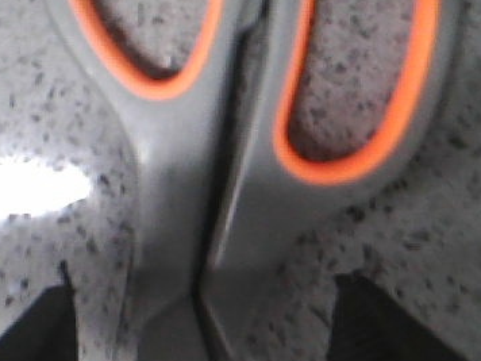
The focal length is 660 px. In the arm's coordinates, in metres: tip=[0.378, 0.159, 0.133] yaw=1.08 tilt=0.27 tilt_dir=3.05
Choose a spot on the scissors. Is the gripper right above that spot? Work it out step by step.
Scissors: at (214, 233)
Where the gripper would land: (218, 309)
Gap right in the picture ≈ -0.001 m
Gap up in the picture ≈ 0.014 m
Picture right, in the arm's axes = (cos(yaw), sin(yaw)) = (cos(1.08), sin(1.08)) = (0.471, 0.882)
Picture up, in the arm's axes = (-sin(yaw), cos(yaw)) = (-0.882, 0.471)
Move = gap right · picture right + gap up · picture up = -0.001 · (0.471, 0.882) + 0.014 · (-0.882, 0.471) = (-0.013, 0.006) m
Goal = tip + move = (0.378, 0.159) + (-0.013, 0.006) = (0.365, 0.165) m
Distance to move = √((-0.013)² + 0.006²) = 0.014 m
Lined up (within 0.02 m)? 0.014 < 0.02, so yes
